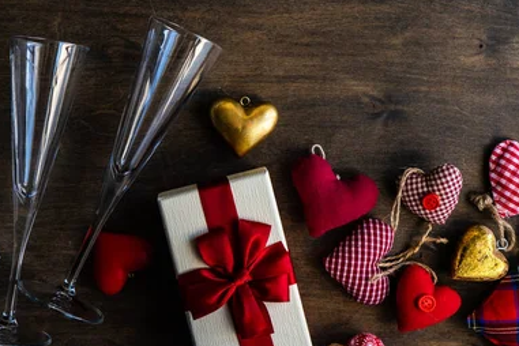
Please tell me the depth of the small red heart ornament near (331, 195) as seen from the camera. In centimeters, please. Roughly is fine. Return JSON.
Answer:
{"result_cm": 86}
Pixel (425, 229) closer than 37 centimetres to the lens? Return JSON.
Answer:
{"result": false}
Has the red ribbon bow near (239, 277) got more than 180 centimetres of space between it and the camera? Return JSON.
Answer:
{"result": false}
